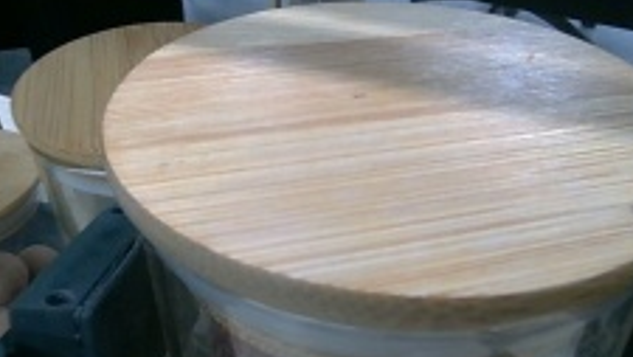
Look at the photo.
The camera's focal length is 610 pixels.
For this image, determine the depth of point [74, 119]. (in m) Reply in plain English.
The z-distance from the camera to point [74, 119] is 0.143 metres.

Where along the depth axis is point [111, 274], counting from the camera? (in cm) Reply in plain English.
In camera coordinates, point [111, 274] has a depth of 7.2 centimetres.

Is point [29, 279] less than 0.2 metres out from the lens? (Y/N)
N

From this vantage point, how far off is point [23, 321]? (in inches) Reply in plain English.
Point [23, 321] is at a depth of 2.6 inches.

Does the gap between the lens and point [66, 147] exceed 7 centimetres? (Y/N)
Y

